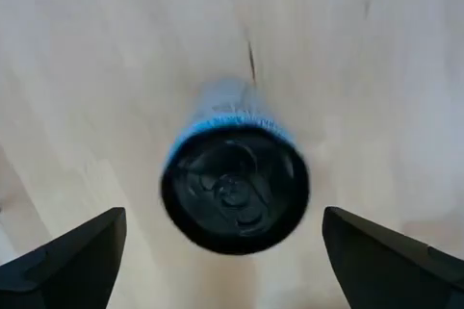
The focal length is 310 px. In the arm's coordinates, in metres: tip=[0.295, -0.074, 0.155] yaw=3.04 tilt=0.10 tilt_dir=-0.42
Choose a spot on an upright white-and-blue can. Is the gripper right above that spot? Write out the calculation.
Upright white-and-blue can: at (234, 189)
Going straight down, the gripper lands at: (220, 217)
Error right in the picture ≈ 0.005 m
Error up in the picture ≈ 0.012 m
Picture right, in the arm's axes = (cos(yaw), sin(yaw)) = (cos(3.04), sin(3.04)) = (-0.995, 0.101)
Picture up, in the arm's axes = (-sin(yaw), cos(yaw)) = (-0.101, -0.995)
Move = error right × picture right + error up × picture up = 0.005 × (-0.995, 0.101) + 0.012 × (-0.101, -0.995) = (-0.006, -0.011) m
Goal = tip + move = (0.295, -0.074) + (-0.006, -0.011) = (0.289, -0.085) m
Length of the move = √((-0.006)² + (-0.011)²) = 0.013 m
Lined up (within 0.02 m)? 0.013 < 0.02, so yes
